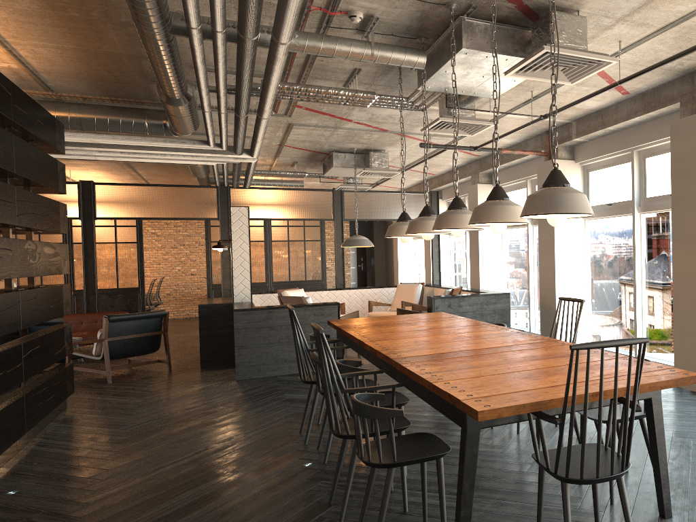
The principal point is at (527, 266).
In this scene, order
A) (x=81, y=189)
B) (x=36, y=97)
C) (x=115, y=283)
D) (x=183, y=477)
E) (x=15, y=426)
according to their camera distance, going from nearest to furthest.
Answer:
1. (x=183, y=477)
2. (x=15, y=426)
3. (x=36, y=97)
4. (x=81, y=189)
5. (x=115, y=283)

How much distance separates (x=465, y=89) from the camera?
5048 millimetres

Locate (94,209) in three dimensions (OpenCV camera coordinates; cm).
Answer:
(-708, -93, 926)

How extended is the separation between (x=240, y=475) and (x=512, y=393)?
7.61 ft

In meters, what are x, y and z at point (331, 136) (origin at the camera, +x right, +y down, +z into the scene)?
(-2.76, -1.83, 7.95)

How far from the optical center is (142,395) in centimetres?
589

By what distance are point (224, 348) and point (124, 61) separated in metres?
3.95

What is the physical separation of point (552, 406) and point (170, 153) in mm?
6640

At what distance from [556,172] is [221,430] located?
372 centimetres

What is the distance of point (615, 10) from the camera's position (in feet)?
13.2

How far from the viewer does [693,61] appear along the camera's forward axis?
5.17m

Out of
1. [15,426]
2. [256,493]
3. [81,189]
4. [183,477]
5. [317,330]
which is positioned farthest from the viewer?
[81,189]

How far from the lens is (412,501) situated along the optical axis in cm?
318

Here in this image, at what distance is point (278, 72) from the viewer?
3.98m

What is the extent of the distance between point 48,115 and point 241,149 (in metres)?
1.93

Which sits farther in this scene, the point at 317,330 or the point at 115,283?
the point at 115,283

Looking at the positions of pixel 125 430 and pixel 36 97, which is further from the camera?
pixel 36 97

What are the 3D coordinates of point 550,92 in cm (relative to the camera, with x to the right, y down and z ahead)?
(24, -187, 606)

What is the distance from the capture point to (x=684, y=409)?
4.89 m

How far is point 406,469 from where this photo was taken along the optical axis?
3577 millimetres

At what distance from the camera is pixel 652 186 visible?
6.81 metres

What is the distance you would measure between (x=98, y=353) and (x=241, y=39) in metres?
5.29

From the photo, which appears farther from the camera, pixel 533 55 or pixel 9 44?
pixel 9 44
